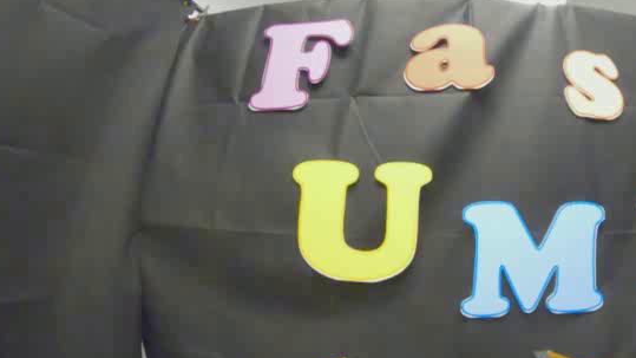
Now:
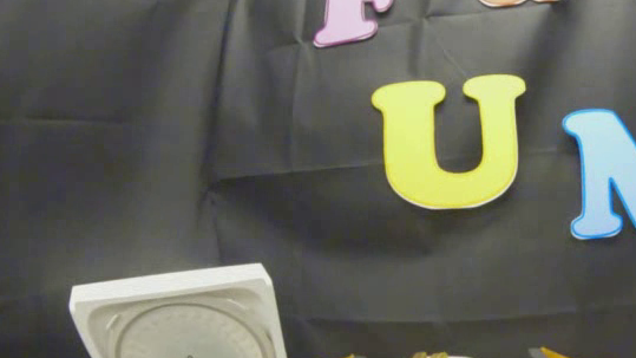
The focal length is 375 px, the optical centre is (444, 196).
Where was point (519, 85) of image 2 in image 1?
[426, 174]
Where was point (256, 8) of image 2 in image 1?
[202, 56]
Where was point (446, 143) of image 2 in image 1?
[354, 222]
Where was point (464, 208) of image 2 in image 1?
[365, 282]
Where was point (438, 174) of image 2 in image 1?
[344, 249]
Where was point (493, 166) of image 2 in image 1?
[394, 247]
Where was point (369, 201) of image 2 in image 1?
[283, 264]
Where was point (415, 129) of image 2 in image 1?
[328, 206]
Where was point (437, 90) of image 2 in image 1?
[351, 172]
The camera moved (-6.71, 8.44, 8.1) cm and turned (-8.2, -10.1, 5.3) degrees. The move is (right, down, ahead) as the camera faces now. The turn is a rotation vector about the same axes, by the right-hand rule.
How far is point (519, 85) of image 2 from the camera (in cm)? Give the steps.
Same point in image 1: (426, 174)
Lens distortion: too large to triangulate
Estimated depth: about 82.5 cm
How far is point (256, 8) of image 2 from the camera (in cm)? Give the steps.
Same point in image 1: (202, 56)
Lens distortion: too large to triangulate
Estimated depth: about 94.3 cm
